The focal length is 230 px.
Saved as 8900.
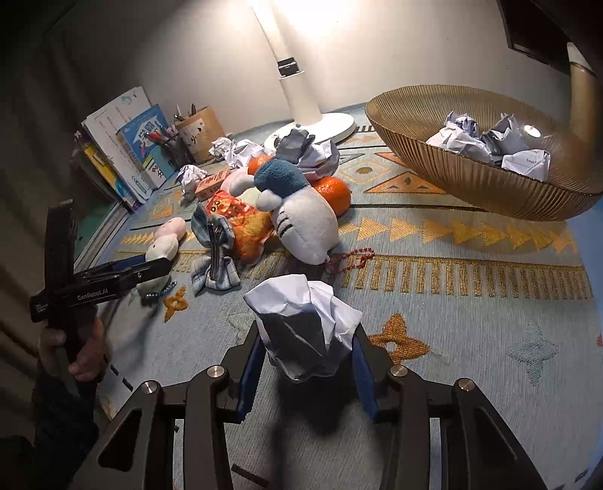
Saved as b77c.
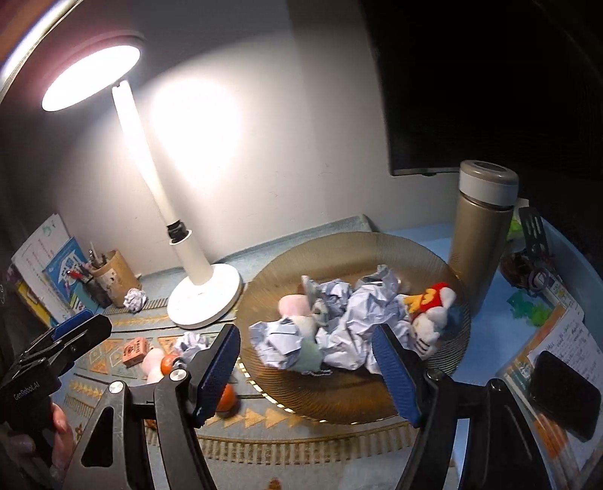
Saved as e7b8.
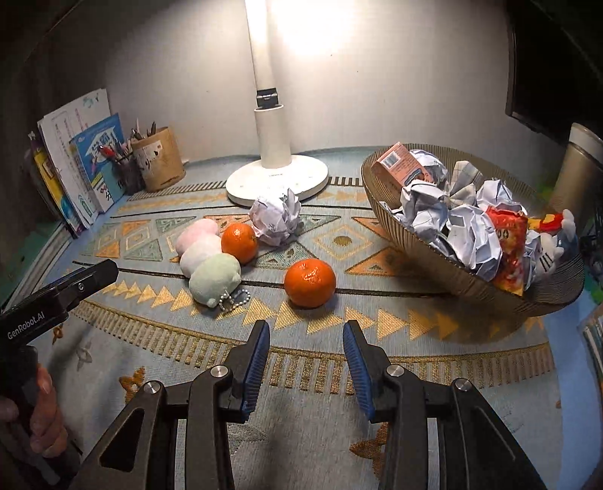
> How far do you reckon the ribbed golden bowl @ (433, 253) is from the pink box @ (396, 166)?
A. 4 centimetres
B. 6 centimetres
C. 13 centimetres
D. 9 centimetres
C. 13 centimetres
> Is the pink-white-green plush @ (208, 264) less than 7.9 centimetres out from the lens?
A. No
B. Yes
A. No
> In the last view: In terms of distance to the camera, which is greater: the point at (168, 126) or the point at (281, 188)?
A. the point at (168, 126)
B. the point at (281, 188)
A. the point at (168, 126)
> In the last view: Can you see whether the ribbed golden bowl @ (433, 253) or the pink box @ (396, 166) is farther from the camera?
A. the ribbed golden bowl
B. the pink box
B. the pink box
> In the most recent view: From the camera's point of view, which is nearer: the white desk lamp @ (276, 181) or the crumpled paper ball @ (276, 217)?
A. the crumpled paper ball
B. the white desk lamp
A. the crumpled paper ball
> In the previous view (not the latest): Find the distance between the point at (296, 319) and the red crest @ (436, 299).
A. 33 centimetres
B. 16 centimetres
B. 16 centimetres
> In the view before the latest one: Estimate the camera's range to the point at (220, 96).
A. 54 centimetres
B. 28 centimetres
B. 28 centimetres
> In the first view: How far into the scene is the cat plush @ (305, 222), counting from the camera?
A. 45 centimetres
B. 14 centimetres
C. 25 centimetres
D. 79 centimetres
B. 14 centimetres
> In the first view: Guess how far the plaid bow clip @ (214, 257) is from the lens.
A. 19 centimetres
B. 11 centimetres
A. 19 centimetres
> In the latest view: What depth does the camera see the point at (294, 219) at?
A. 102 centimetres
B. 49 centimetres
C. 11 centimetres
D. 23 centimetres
D. 23 centimetres
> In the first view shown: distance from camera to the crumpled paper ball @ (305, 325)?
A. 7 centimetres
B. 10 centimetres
B. 10 centimetres
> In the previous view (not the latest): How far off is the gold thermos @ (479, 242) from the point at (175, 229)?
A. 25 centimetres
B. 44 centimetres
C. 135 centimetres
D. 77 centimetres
B. 44 centimetres
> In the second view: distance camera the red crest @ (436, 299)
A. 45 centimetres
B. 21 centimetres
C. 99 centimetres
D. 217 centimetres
B. 21 centimetres
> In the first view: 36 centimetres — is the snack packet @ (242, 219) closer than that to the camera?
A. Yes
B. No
A. Yes
